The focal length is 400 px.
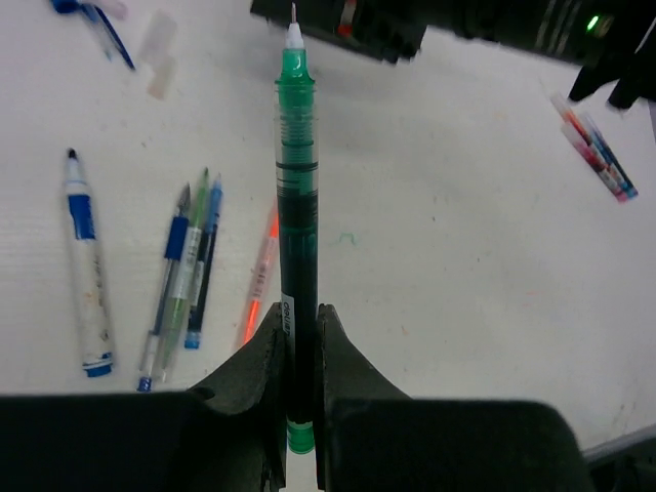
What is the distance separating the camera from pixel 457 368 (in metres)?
0.365

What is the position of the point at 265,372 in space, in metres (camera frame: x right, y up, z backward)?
(-0.015, -0.027, -0.089)

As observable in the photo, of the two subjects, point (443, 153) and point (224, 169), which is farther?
point (443, 153)

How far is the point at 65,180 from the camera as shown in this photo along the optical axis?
24.6 cm

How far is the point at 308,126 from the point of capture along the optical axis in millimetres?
85

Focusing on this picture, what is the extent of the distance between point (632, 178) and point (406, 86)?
0.399m

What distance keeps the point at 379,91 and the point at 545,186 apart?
0.239m

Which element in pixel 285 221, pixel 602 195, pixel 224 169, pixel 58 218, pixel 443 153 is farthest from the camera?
pixel 602 195

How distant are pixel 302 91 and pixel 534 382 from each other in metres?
0.426

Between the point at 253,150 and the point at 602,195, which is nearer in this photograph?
the point at 253,150

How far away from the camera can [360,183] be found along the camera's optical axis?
0.348 m

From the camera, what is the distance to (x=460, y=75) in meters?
0.431

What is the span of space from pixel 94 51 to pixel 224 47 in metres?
0.091

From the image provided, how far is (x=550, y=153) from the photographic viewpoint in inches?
19.04

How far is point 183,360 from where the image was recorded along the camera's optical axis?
261 mm

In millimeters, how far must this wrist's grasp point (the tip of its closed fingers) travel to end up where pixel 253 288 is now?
151

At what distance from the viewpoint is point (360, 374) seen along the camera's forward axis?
87 mm

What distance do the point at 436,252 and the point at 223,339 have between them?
0.680 ft

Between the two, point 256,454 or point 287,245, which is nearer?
point 256,454

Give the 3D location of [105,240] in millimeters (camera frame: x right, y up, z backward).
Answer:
(-145, 6, -251)

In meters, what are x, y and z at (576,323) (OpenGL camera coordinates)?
(0.278, -0.085, -0.455)

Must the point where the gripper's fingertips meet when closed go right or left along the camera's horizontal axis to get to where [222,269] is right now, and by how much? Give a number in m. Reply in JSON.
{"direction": "left", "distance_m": 0.071}

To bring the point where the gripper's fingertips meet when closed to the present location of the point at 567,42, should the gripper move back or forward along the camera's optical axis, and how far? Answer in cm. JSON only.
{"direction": "forward", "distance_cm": 2.5}

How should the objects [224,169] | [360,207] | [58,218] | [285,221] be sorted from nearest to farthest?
[285,221] → [58,218] → [224,169] → [360,207]

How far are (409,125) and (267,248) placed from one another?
19.1 centimetres

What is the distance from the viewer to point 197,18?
30.4 centimetres

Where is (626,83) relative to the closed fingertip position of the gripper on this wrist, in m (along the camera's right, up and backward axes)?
(0.125, 0.091, -0.010)
